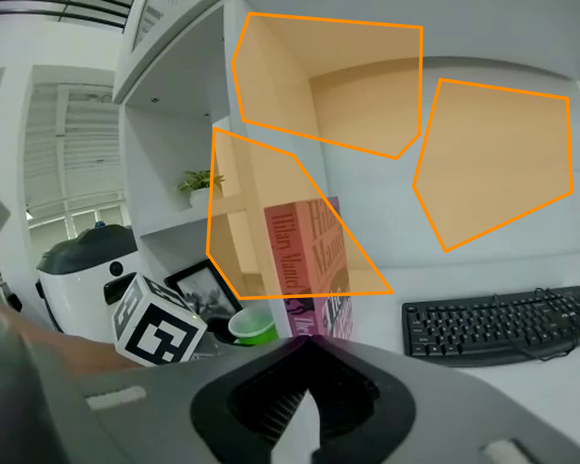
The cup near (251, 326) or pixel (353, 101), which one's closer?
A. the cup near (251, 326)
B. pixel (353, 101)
A
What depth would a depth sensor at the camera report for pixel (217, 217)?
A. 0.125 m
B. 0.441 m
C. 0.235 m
B
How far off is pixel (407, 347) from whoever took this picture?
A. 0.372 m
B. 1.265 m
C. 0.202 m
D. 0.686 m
C
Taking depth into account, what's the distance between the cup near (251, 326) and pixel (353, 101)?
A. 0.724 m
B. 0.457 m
B
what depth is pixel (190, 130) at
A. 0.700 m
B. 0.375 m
B
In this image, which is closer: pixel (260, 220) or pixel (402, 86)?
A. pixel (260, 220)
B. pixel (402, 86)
A
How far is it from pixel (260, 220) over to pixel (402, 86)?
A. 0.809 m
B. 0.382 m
B
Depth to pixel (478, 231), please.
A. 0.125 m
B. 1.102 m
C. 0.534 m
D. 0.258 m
D
